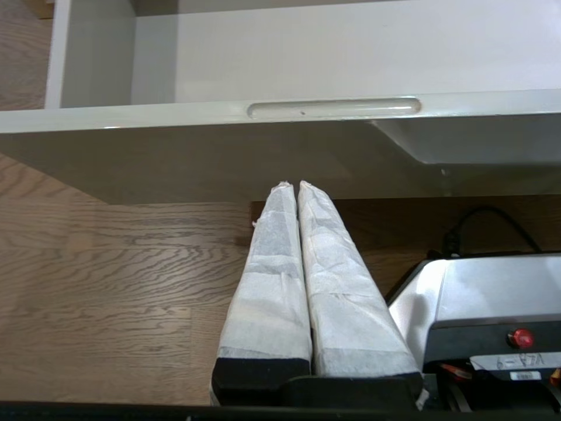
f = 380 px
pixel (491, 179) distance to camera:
39.8 cm.
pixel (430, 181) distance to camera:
39.8 cm.
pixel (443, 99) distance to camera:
27.8 cm.
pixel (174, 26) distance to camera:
54.3 cm.
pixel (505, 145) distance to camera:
31.9 cm.
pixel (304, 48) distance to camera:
53.0 cm.
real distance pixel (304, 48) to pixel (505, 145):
31.1 cm.
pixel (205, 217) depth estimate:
89.3 cm.
